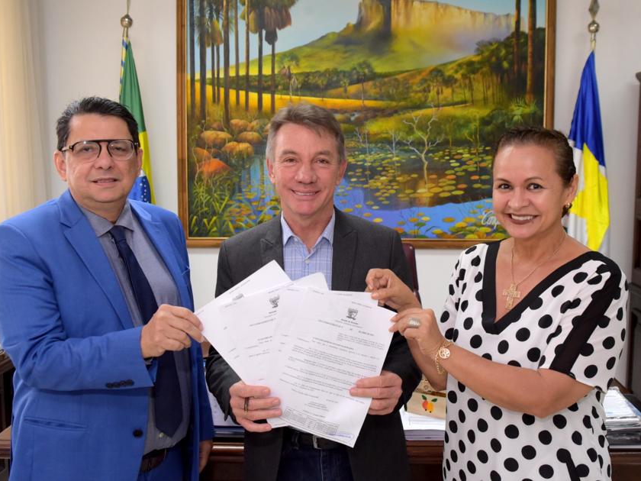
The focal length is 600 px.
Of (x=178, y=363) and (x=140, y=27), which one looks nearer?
(x=178, y=363)

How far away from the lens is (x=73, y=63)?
14.1ft

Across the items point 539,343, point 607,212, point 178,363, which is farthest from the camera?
point 607,212

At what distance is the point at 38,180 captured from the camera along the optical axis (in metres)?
4.20

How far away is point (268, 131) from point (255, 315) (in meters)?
0.56

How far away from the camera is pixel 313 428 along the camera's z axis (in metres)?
1.48

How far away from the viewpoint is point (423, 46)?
4.10 meters

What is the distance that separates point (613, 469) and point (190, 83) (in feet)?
11.4

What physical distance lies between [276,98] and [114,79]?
118 cm

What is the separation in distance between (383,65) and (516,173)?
287 centimetres

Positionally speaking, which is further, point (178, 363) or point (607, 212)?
point (607, 212)

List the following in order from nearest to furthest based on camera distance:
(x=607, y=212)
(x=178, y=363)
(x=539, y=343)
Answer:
(x=539, y=343) → (x=178, y=363) → (x=607, y=212)

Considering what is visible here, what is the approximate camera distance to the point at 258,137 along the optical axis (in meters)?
4.22

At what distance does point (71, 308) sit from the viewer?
1.48m

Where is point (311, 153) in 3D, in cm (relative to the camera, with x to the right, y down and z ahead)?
(-2, -23, 161)

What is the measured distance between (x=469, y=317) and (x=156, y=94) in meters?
3.36

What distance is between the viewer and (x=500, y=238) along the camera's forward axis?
422 centimetres

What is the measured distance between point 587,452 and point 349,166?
119 inches

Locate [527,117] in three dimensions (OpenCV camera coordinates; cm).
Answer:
(143, -85, 409)

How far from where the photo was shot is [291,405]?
1487 mm

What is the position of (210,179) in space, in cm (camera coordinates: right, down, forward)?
(-77, -43, 427)

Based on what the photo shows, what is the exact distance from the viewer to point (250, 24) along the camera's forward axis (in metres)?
4.13
